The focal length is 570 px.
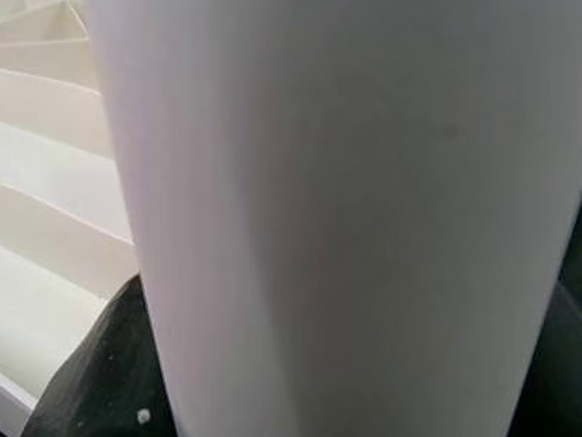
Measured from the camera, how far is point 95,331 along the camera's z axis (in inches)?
2.59

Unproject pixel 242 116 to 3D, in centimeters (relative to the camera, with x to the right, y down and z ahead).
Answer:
(-0.4, -0.9, 4.9)

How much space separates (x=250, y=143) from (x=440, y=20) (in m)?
0.019

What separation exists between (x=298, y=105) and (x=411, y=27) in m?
0.011

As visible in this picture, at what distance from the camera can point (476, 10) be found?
44 millimetres

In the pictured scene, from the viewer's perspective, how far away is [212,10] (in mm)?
46

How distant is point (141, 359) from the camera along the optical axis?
0.061 metres

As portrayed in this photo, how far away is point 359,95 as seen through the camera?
0.155 ft

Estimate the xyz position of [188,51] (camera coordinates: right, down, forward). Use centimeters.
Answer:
(-0.9, -1.4, 4.8)

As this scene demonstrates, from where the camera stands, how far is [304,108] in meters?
0.048

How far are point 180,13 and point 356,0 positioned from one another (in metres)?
0.015

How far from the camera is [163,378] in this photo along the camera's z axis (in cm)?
6.1

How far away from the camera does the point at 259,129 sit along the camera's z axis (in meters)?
0.050

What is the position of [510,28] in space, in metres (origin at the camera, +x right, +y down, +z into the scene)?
(0.017, -0.015, 0.045)

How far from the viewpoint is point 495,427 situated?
5.7 cm
